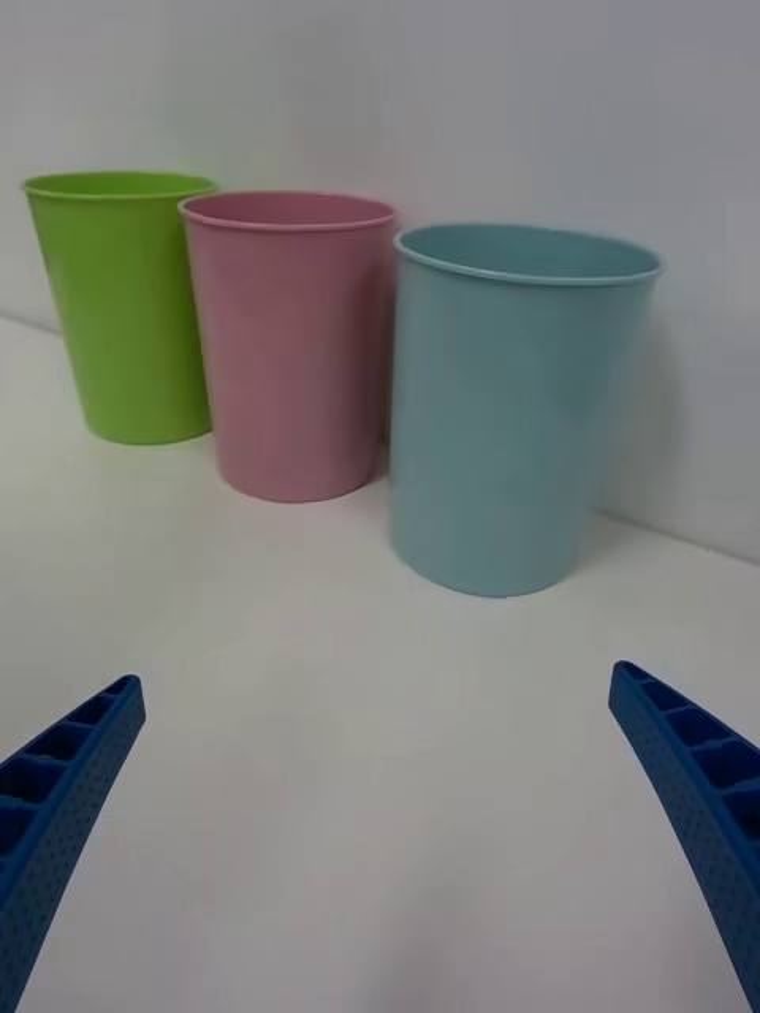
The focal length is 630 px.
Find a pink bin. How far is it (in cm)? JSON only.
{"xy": [293, 318], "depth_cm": 44.1}
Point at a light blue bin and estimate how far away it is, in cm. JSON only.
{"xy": [505, 374], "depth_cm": 35.3}
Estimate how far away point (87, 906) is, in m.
0.265
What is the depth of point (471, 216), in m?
0.485
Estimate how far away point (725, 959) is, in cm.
25.9
